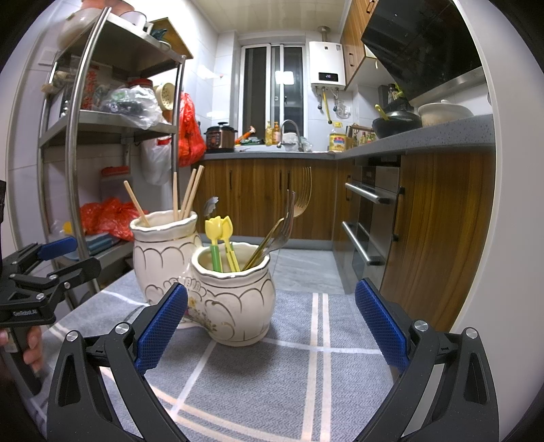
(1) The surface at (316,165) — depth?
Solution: 151.2 cm
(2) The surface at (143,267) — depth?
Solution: 18.9 cm
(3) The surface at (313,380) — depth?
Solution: 15.8 cm
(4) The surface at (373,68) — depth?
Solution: 111.9 cm
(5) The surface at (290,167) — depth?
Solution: 154.6 cm
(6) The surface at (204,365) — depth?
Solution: 17.2 cm
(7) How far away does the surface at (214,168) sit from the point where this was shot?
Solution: 161.9 cm
